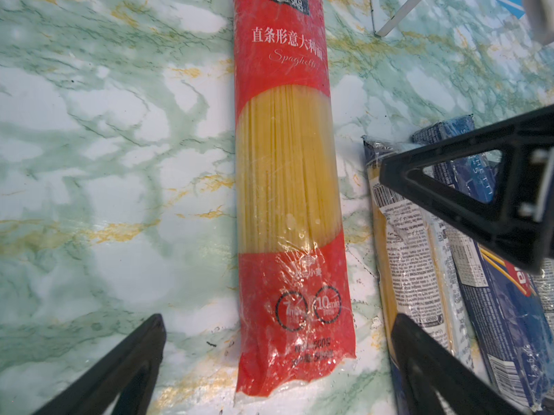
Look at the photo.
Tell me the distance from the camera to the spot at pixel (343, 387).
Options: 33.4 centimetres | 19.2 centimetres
19.2 centimetres
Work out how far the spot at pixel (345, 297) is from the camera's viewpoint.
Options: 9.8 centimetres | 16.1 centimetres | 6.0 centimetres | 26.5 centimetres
16.1 centimetres
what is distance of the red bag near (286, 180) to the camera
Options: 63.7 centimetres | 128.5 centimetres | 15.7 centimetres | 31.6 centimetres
15.7 centimetres
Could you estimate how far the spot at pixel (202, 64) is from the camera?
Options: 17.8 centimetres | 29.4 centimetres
17.8 centimetres
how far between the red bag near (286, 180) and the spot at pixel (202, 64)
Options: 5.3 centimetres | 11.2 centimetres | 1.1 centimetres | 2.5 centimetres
11.2 centimetres
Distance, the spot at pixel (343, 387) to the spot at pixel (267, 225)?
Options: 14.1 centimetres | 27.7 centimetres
14.1 centimetres
